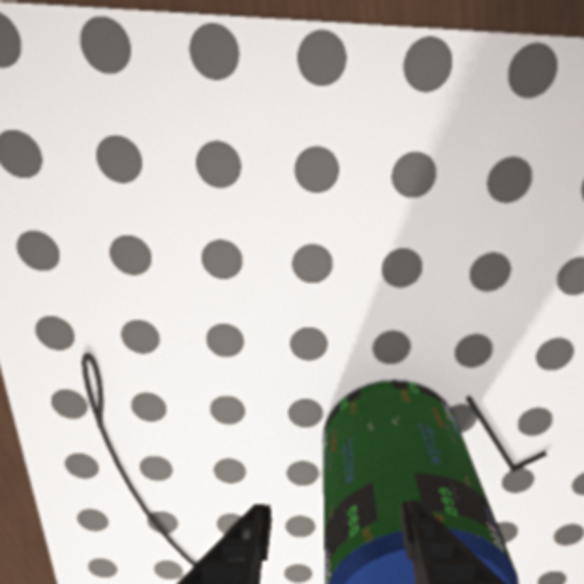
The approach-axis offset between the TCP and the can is 46 mm.
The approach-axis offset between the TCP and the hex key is 116 mm.
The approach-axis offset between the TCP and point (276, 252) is 117 mm.
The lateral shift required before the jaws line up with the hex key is 91 mm to the right.
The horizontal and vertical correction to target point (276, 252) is 26 mm to the left and 45 mm up.
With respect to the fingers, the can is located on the right.
